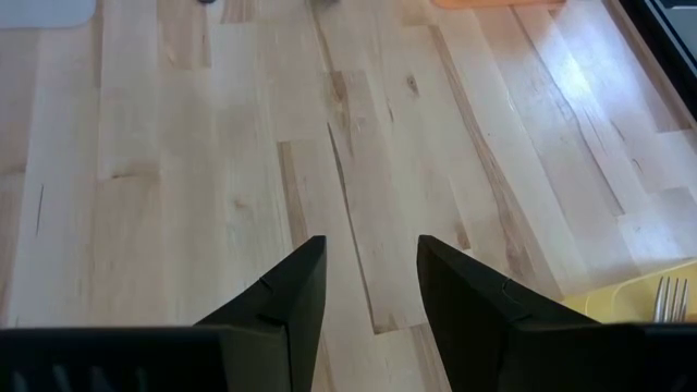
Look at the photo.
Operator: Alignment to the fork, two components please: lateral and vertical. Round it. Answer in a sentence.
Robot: Lining up the fingers on the fork means moving them 0.23 metres right and 0.12 metres down.
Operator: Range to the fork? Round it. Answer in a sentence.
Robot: Seen from the camera, the fork lies at a depth of 0.26 metres.
